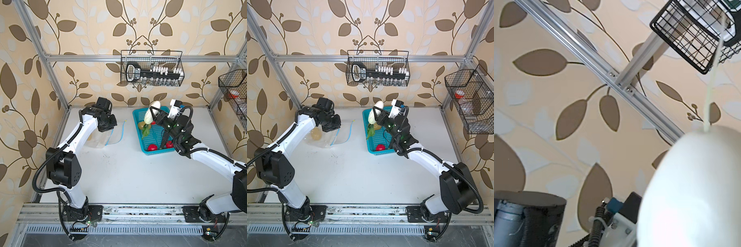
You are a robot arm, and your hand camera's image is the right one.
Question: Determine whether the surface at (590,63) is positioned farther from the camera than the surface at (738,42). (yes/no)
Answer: yes

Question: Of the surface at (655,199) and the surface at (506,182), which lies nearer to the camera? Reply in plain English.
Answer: the surface at (655,199)

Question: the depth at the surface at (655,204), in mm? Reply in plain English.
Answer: It's about 77 millimeters away.

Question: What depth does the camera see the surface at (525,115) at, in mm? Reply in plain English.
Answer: Roughly 759 millimeters from the viewpoint.

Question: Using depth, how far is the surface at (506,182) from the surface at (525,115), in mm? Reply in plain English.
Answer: It comes to 144 millimeters.

